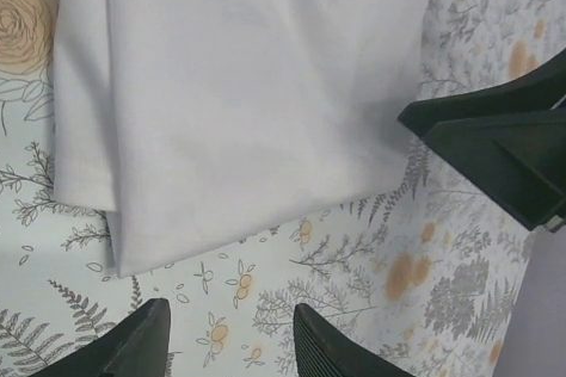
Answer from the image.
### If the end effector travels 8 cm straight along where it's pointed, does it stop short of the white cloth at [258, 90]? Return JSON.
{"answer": true}

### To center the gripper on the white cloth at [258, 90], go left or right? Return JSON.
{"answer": "right"}

